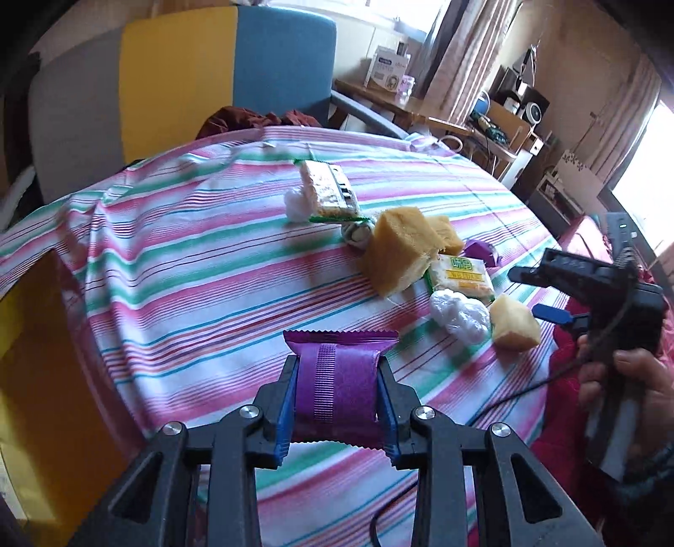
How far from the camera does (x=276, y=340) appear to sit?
202 millimetres

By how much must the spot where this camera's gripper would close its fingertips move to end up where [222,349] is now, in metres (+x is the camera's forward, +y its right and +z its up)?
(0.054, -0.087, -0.008)

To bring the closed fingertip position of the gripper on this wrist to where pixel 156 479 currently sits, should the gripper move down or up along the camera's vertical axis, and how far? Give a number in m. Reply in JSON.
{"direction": "down", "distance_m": 0.020}

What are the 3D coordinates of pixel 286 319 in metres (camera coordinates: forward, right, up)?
(0.215, -0.041, -0.021)

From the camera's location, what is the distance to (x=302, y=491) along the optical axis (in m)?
0.14

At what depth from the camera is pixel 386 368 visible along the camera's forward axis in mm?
103

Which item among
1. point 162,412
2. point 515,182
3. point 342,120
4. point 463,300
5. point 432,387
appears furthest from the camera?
point 515,182

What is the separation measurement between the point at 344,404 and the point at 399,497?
0.13 m

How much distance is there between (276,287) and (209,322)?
7.0 centimetres

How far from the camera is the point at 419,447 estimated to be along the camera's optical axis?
6.6 centimetres

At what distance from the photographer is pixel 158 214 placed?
24.5 centimetres

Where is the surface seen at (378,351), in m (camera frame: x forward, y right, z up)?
(0.110, 0.019, -0.025)

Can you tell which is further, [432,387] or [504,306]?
[504,306]

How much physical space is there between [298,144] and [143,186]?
249 mm

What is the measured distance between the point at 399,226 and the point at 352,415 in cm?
16.7

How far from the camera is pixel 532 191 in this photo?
186.6 cm

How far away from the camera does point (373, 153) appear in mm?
457

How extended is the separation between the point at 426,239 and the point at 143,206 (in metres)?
0.34

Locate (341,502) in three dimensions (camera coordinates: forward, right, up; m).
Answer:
(0.137, 0.005, -0.145)

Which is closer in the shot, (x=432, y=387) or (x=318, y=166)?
(x=432, y=387)

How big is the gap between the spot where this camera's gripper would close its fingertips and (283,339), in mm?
84

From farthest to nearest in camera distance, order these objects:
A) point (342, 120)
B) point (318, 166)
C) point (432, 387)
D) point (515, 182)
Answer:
1. point (515, 182)
2. point (342, 120)
3. point (318, 166)
4. point (432, 387)

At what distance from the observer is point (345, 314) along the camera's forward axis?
0.23 metres

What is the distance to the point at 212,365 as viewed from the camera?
0.17 metres

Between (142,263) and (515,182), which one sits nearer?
(142,263)

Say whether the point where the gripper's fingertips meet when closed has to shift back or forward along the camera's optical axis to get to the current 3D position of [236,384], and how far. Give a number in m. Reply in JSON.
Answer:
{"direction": "forward", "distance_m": 0.041}

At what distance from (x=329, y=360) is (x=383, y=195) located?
33.1cm
